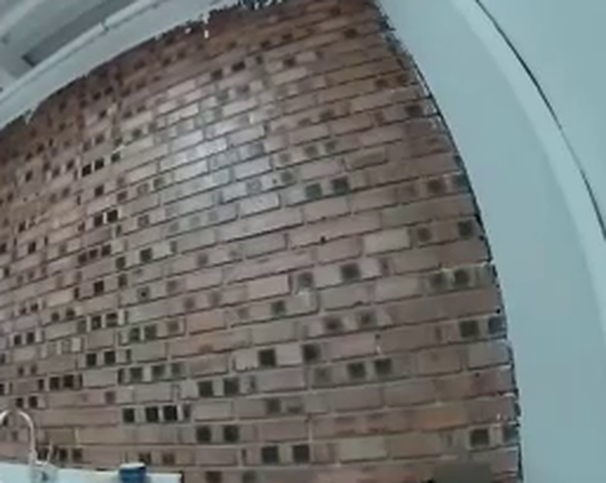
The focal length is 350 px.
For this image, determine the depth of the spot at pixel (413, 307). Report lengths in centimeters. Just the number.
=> 84.0
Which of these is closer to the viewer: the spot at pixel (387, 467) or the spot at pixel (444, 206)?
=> spot at pixel (387, 467)
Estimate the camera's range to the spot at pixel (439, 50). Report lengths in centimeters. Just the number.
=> 89.3
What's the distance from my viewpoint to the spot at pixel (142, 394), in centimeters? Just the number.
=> 83.5
